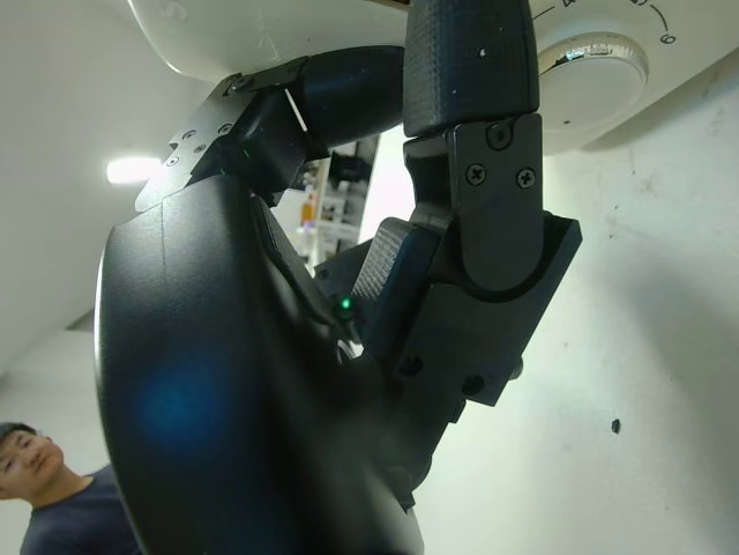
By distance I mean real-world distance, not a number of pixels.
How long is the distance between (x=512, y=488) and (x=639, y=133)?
0.136 m

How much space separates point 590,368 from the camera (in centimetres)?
11.0

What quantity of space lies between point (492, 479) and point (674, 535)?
2.98 inches

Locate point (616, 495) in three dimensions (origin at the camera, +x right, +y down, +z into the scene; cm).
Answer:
(7.5, 6.7, 9.9)

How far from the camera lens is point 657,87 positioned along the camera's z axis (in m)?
0.091

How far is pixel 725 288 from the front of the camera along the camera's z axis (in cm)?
7.8

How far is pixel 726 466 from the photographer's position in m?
0.074

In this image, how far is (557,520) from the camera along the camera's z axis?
0.118 metres

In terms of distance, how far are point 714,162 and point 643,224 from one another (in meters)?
0.022

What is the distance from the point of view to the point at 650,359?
0.306ft

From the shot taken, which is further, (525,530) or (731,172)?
(525,530)

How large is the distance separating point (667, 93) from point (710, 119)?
0.048 feet

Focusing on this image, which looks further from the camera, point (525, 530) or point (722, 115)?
point (525, 530)

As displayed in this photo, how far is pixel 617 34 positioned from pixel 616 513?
0.129 meters

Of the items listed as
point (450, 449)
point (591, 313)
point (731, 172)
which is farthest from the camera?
point (450, 449)

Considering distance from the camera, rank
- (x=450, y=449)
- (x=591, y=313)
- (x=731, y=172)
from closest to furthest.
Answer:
(x=731, y=172), (x=591, y=313), (x=450, y=449)

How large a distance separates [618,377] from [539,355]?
30mm

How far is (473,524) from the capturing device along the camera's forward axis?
0.161 m

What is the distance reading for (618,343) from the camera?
0.102 meters

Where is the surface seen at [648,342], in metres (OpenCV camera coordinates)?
(0.080, 0.021, 0.094)

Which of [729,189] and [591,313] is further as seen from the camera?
[591,313]

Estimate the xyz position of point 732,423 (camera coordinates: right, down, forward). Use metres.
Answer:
(0.085, 0.035, 0.075)

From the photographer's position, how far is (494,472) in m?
0.149
